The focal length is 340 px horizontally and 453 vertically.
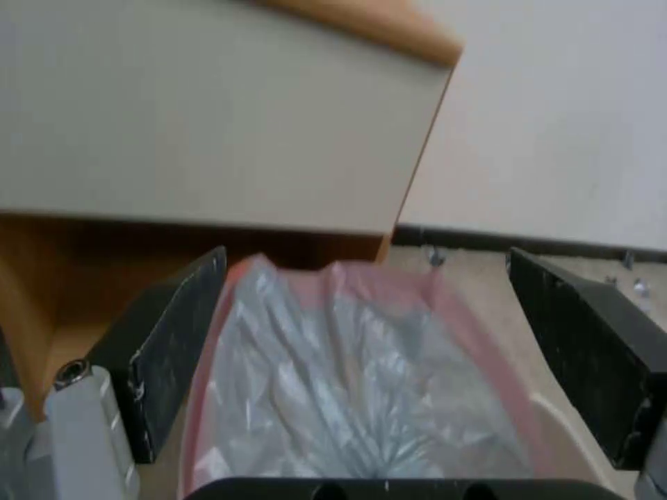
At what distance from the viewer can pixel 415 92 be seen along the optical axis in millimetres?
305

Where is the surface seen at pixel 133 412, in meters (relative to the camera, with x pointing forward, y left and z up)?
(0.076, 0.045, -0.027)

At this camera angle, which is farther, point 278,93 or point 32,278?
point 32,278

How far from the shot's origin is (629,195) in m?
1.127

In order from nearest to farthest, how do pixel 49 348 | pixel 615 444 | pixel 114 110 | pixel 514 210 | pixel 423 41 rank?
pixel 615 444
pixel 114 110
pixel 423 41
pixel 49 348
pixel 514 210

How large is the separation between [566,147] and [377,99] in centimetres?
87.1

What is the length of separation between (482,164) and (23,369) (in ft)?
2.984

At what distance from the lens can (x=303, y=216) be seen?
342mm

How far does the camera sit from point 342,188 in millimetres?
337

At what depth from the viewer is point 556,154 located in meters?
0.927

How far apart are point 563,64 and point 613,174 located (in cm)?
44.5

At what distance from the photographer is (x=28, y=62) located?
21.2 centimetres

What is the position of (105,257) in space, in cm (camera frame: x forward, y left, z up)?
(51.8, 34.9, -1.0)

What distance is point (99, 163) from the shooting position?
255 millimetres

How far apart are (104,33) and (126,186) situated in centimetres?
8.8

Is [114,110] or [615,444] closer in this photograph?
[615,444]

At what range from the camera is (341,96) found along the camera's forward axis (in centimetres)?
28.6
